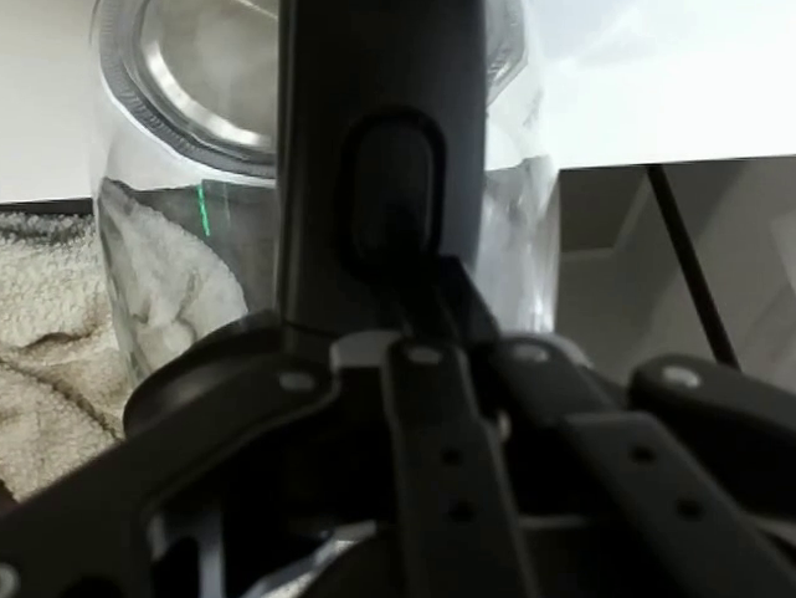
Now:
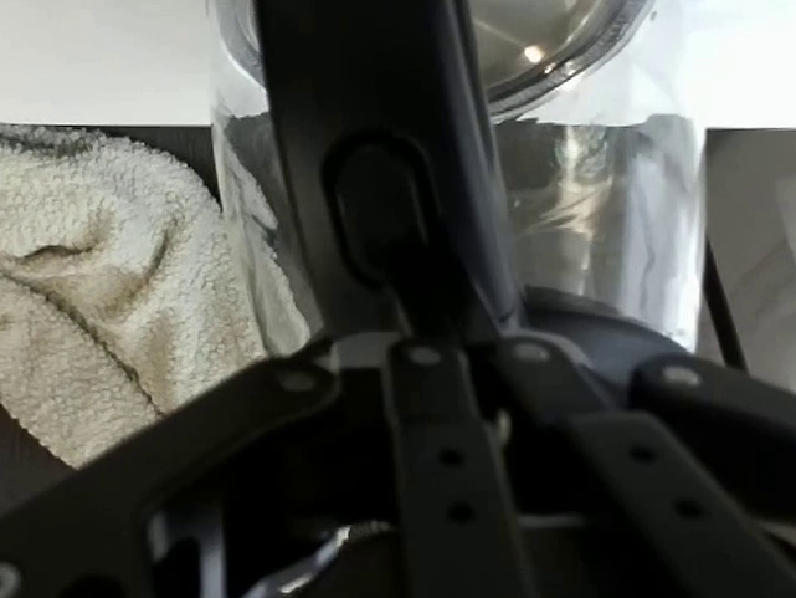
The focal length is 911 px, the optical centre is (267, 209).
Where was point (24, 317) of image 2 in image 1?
[32, 408]
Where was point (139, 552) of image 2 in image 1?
on the gripper
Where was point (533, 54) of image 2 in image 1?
hidden
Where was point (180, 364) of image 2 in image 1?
hidden
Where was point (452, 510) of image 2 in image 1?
on the gripper
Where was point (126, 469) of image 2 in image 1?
on the gripper
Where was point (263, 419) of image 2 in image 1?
on the gripper
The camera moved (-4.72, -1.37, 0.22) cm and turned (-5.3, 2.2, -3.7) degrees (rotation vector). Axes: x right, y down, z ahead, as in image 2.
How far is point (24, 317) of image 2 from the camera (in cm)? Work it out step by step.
Match in image 1: (32, 408)
Lens distortion: small
With the camera's turn undone = (32, 408) rotated by (5.3, -2.2, 3.7) degrees = (-12, 306)
Disparity in x = -12 - 24 = -36 px
Pixels from centre = -12 - 267 = -279 px
Depth = (focal length * move right - pixels from centre * move ahead) / disparity = (911 * (-4.72) - (-279) * 0.22) / (-36) = (-4299.92 - (-61.38)) / (-36) = -4238.54 / (-36) = 117.7 cm
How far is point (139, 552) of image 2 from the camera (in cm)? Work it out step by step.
Match in image 1: it moves with the camera, so can't triangulate
Depth by eye ≈ 9.1 cm
